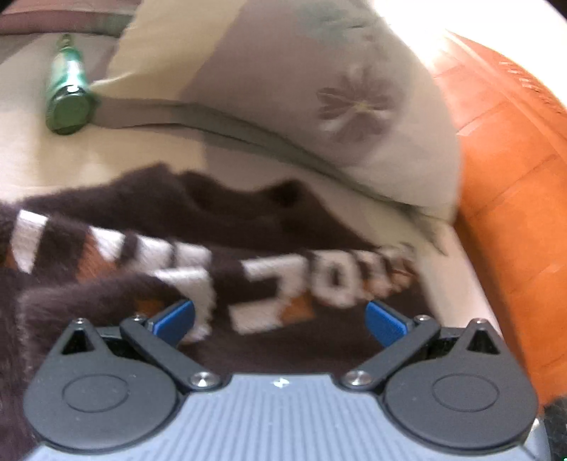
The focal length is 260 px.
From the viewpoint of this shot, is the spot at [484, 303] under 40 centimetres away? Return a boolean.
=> False
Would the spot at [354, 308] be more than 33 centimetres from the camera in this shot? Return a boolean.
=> False
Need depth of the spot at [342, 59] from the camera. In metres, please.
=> Its depth is about 0.24 metres.
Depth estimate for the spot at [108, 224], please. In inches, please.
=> It's about 5 inches away.
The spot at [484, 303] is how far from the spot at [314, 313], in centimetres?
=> 63 centimetres or so.
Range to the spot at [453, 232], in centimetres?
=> 66 centimetres from the camera.
